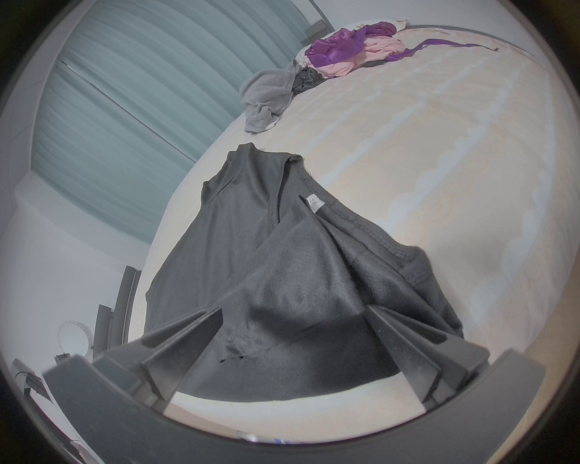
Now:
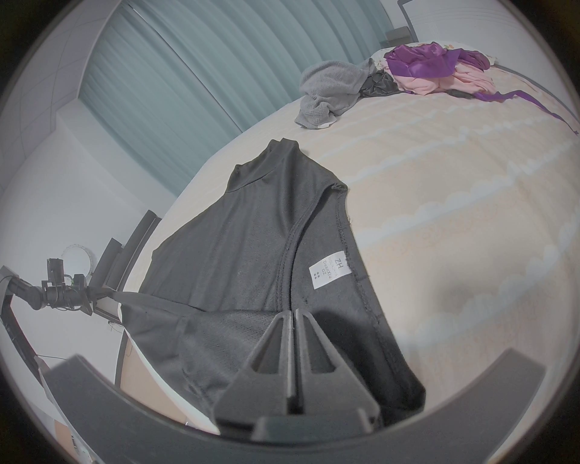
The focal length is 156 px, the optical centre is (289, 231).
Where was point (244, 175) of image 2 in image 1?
[214, 188]
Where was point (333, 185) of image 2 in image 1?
[291, 158]
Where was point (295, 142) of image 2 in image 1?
[251, 143]
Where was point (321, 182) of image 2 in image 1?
[281, 160]
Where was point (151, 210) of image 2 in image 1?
[129, 265]
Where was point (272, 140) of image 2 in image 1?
[229, 152]
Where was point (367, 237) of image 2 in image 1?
[327, 179]
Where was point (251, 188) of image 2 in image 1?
[224, 193]
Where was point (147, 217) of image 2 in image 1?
[128, 273]
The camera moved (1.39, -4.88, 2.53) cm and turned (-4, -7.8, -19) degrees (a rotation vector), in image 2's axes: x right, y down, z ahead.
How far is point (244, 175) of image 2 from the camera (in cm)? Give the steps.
Match in image 1: (214, 188)
Lens distortion: too large to triangulate
Depth by eye ~ 31.6 cm
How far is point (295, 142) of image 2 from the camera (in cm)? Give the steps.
Match in image 1: (251, 143)
Lens distortion: too large to triangulate
Depth by eye ~ 23.1 cm
